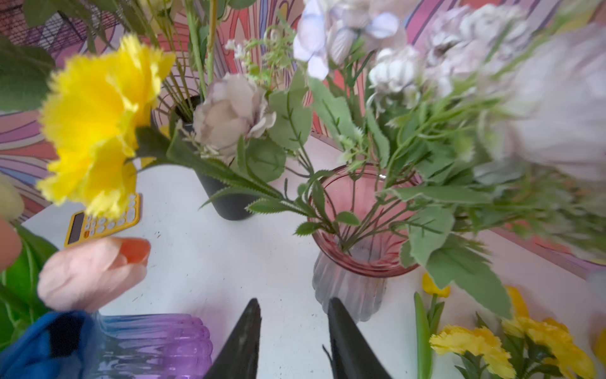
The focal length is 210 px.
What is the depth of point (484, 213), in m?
0.105
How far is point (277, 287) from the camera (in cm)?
35.4
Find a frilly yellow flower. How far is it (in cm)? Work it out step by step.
Position in the image: (99, 103)
Edges: (72, 200), (118, 50)
Size in the image = √((118 - 72)² + (200 - 50)²) = 157 px
Actual size ≈ 5.4 cm
Distance from the camera = focal length × actual size / size in the image = 210 × 5.4 / 157 = 7.2 cm
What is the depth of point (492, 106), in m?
0.082
